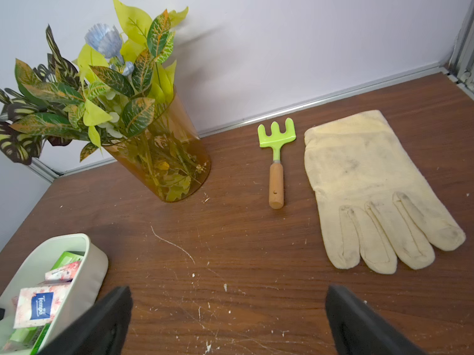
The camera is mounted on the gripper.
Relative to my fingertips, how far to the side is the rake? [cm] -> 10.0 cm to the right.
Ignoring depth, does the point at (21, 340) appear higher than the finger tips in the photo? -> No.
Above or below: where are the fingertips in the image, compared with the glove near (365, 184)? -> Below.
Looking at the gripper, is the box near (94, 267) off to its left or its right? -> Left.
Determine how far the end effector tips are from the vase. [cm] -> Roughly 32.6 cm.
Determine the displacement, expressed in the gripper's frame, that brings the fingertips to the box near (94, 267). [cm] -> 22.4 cm to the left, 20.8 cm down and 20.3 cm forward.
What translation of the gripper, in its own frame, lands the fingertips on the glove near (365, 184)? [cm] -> 20.0 cm to the right, 5.2 cm down and 20.3 cm forward.
